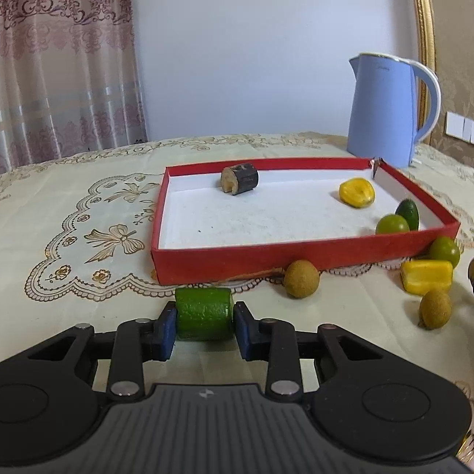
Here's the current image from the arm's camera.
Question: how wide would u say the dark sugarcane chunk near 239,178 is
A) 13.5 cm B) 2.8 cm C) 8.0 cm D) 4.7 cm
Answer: D)

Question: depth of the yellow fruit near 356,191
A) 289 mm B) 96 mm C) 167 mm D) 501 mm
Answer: A)

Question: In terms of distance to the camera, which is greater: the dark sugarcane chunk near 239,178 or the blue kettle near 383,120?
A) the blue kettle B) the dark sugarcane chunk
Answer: A)

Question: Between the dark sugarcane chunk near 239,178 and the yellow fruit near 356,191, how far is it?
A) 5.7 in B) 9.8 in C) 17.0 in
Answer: A)

